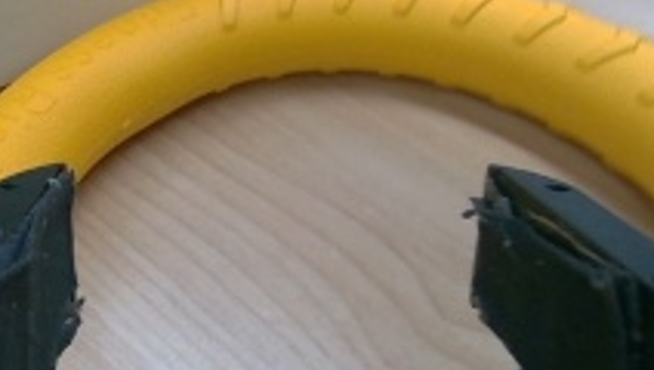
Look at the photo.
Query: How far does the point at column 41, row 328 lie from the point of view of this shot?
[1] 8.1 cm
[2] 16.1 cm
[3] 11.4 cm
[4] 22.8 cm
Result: [1] 8.1 cm
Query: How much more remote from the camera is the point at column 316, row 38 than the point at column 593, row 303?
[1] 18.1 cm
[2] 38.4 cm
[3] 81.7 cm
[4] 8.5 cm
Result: [1] 18.1 cm
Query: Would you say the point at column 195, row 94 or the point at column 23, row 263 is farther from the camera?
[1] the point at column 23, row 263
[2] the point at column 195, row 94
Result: [2] the point at column 195, row 94
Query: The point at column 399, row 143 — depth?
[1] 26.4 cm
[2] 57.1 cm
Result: [1] 26.4 cm
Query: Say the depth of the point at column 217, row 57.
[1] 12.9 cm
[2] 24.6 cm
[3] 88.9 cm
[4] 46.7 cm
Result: [2] 24.6 cm
